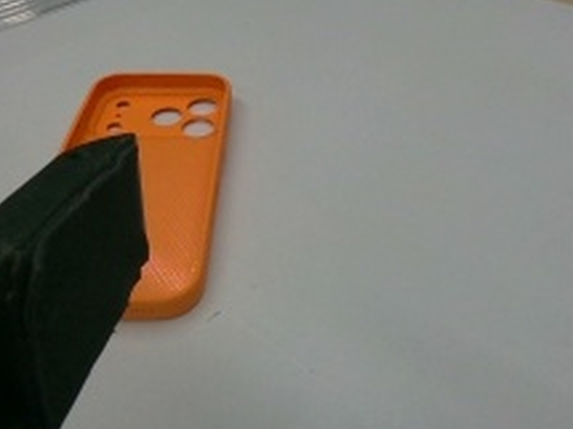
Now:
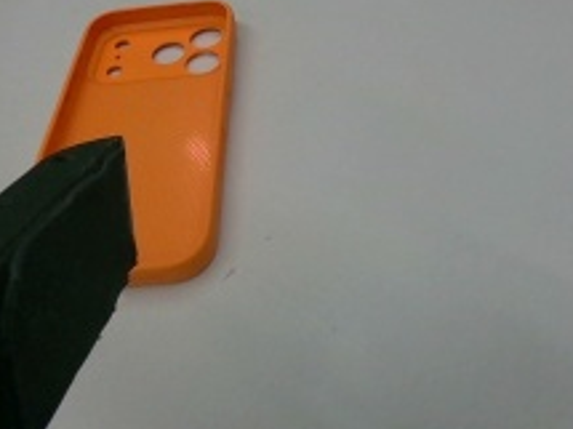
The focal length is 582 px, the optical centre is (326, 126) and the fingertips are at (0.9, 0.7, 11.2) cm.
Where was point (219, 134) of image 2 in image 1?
[212, 190]
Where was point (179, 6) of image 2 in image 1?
[180, 76]
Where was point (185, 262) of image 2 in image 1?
[175, 299]
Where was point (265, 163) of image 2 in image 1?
[253, 220]
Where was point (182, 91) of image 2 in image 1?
[178, 151]
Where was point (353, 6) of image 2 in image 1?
[338, 94]
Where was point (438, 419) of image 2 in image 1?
out of view
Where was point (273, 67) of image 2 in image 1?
[263, 138]
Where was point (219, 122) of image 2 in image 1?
[212, 180]
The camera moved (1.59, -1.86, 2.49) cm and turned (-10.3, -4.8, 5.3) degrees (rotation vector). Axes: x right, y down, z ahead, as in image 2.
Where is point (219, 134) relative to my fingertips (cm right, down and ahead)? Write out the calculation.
Match in image 1: (212, 190)
Lens distortion: small
Without the rotation = (212, 190) rotated by (10.3, 4.8, -5.3) degrees = (264, 93)
Disparity in x = 264 - 219 = 45 px
Pixels from centre = 264 - 326 = -62 px
Depth = (focal length × move right - pixels from centre × move ahead) / disparity = (582 × 1.59 - (-62) × 2.49) / 45 = (925.38 - (-154.38)) / 45 = 1079.76 / 45 = 24.0 cm
Right of the camera = (x - centre x) × depth / focal length = (219 - 326) × 24.0 / 582 = -4.4 cm
Down from the camera = (y - centre y) × depth / focal length = (134 - 126) × 24.0 / 582 = 0.3 cm
From the fingertips = (right, down, depth) - fingertips = (-4.4, 0.3, 24.0) - (0.9, 0.7, 11.2) = (-5.3, -0.4, 12.8) cm
Between the fingers? no
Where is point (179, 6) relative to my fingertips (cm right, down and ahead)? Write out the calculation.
Match in image 1: (180, 76)
Lens distortion: small
Without the rotation = (180, 76) rotated by (10.3, 4.8, -5.3) degrees = (218, -18)
Disparity in x = 218 - 179 = 39 px
Pixels from centre = 218 - 326 = -108 px
Depth = (focal length × move right - pixels from centre × move ahead) / disparity = (582 × 1.59 - (-108) × 2.49) / 39 = (925.38 - (-268.92)) / 39 = 1194.3 / 39 = 30.6 cm
Right of the camera = (x - centre x) × depth / focal length = (179 - 326) × 30.6 / 582 = -7.7 cm
Down from the camera = (y - centre y) × depth / focal length = (6 - 126) × 30.6 / 582 = -6.3 cm
From the fingertips = (right, down, depth) - fingertips = (-7.7, -6.3, 30.6) - (0.9, 0.7, 11.2) = (-8.6, -7.0, 19.4) cm
Between the fingers? no
